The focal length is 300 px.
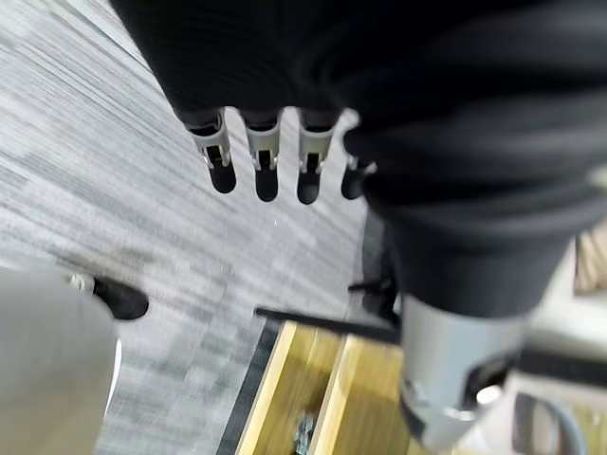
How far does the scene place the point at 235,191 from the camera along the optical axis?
2.344 ft

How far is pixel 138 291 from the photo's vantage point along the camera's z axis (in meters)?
0.572

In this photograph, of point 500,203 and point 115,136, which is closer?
point 500,203

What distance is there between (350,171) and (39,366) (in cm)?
20.3

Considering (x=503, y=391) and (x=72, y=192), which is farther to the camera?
(x=72, y=192)

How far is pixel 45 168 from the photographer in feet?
1.678

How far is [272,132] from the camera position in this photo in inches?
5.43

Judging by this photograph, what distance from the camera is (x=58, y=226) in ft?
1.695

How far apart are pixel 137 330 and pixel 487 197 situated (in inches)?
26.08

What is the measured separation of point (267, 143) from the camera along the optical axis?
146 mm

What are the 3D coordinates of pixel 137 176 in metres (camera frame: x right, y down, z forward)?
(-0.347, -0.139, 0.595)

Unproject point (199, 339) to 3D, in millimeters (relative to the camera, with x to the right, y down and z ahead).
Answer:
(-240, 203, 640)

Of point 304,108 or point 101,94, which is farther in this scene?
point 101,94

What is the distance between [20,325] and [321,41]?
218 mm

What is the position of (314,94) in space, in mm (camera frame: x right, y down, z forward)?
(1, -40, 78)

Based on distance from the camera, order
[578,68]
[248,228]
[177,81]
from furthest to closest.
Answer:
[248,228]
[177,81]
[578,68]

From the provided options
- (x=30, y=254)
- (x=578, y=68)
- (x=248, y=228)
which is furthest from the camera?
(x=248, y=228)

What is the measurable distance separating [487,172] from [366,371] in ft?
1.689

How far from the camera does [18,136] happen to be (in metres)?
0.492

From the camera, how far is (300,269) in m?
0.805

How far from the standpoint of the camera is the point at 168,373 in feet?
1.968

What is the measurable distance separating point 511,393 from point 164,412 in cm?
60.5

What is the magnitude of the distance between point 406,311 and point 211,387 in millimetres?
688
